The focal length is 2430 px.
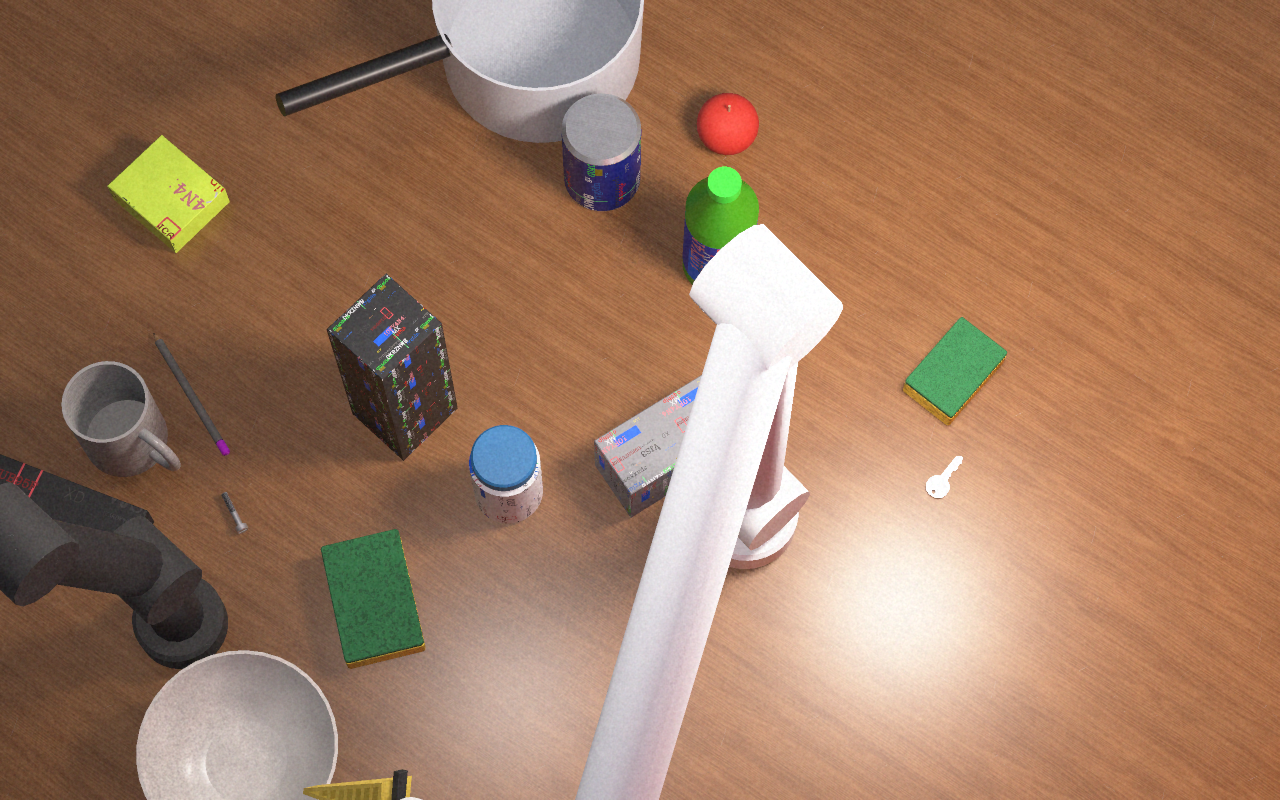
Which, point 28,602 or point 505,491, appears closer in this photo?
point 28,602

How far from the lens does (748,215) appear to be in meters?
2.188

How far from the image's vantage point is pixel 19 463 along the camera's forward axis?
7.253 feet

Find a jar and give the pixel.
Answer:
[506,474]

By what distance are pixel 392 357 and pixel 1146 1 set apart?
88.0 centimetres

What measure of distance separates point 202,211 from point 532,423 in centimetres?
37.6

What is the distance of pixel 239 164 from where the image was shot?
7.722 feet

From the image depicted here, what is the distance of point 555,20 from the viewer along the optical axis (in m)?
2.405

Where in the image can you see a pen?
(191, 395)

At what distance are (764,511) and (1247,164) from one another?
0.636 metres

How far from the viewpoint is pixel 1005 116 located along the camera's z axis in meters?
2.377

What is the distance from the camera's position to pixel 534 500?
2.201 m

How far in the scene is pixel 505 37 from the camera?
2.399 metres

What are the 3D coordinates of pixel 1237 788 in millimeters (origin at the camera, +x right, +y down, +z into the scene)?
(529, 344, 2151)

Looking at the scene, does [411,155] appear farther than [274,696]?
Yes

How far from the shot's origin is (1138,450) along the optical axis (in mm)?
2259

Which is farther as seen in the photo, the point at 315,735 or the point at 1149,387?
the point at 1149,387

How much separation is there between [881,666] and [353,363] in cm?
54.6

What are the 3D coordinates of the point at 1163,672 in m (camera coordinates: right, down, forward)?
(0.471, 0.245, 2.187)
